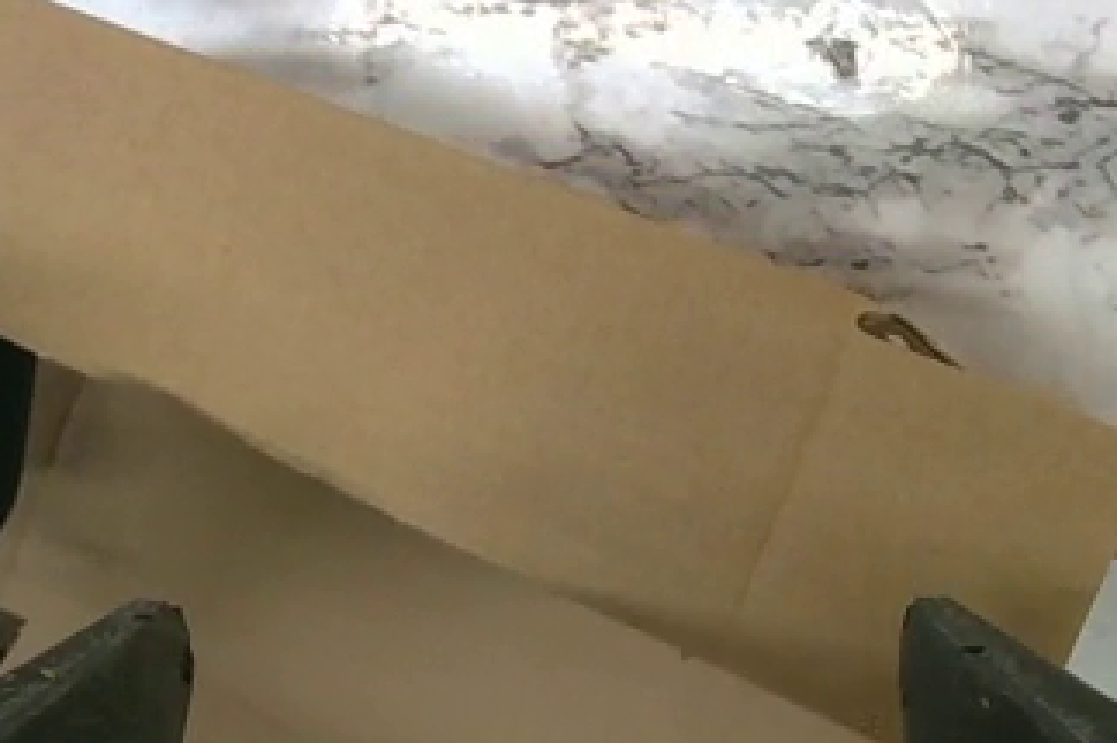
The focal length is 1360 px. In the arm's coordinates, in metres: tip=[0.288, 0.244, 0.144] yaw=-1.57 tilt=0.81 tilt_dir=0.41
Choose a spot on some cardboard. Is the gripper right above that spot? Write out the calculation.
Cardboard: at (541, 502)
Spot straight below the gripper: (634, 575)
Gap right in the image ≈ -0.013 m
Gap up in the image ≈ 0.009 m
Image right, in the arm's axes = (cos(yaw), sin(yaw)) = (cos(-1.57), sin(-1.57)) = (0.001, -1.000)
Image up, in the arm's axes = (-sin(yaw), cos(yaw)) = (1.000, 0.001)
Move = gap right · image right + gap up · image up = -0.013 · (0.001, -1.000) + 0.009 · (1.000, 0.001) = (0.009, 0.013) m
Goal = tip + move = (0.288, 0.244) + (0.009, 0.013) = (0.297, 0.257) m
Distance to move = √(0.009² + 0.013²) = 0.016 m
Lined up (within 0.02 m)? 0.016 < 0.02, so yes
